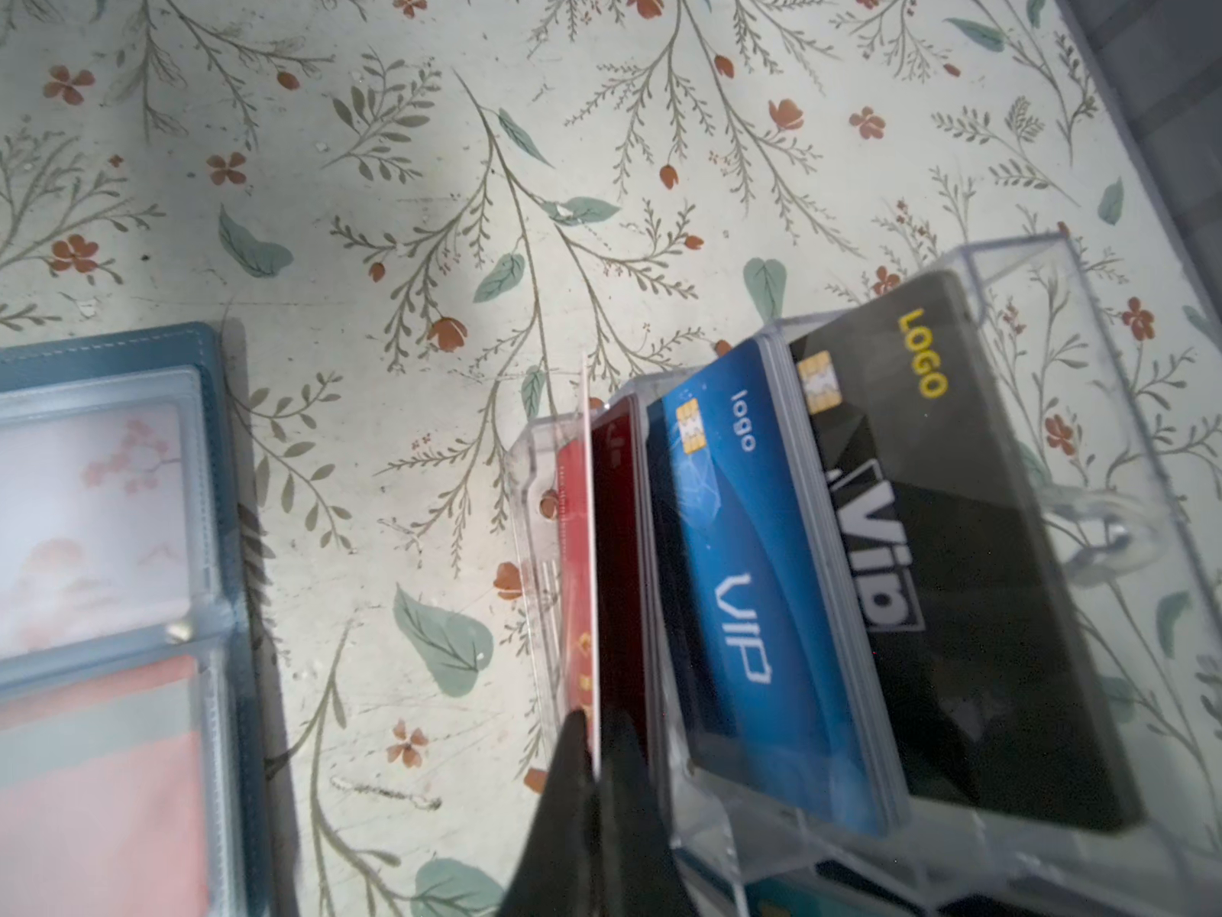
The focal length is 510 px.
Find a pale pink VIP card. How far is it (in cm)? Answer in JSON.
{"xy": [38, 513], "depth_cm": 12.9}
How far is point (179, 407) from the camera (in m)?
0.141
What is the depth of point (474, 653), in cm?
15.0
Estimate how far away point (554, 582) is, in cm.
15.8
